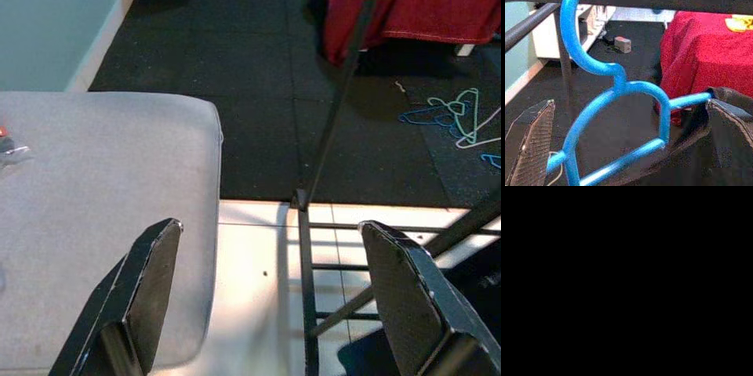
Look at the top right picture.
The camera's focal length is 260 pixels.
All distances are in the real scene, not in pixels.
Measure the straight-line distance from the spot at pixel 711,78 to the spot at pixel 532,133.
Roughly 1.249 m.
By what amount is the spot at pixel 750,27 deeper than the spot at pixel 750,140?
Estimated 1.285 m.
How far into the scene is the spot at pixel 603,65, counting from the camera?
Looks like 0.136 m.
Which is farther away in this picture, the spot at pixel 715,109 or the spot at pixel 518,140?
The spot at pixel 715,109 is further away.
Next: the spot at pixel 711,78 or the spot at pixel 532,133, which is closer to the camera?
The spot at pixel 532,133 is nearer.
